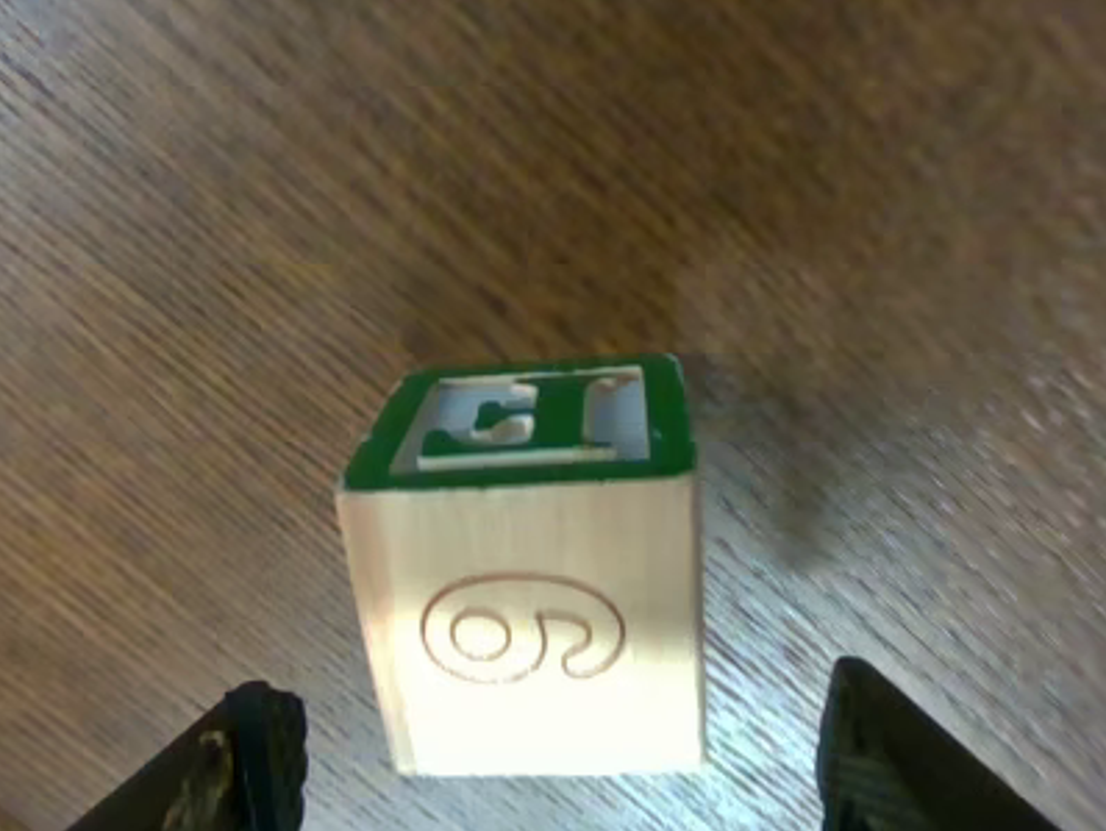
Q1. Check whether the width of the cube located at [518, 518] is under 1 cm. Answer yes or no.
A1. No

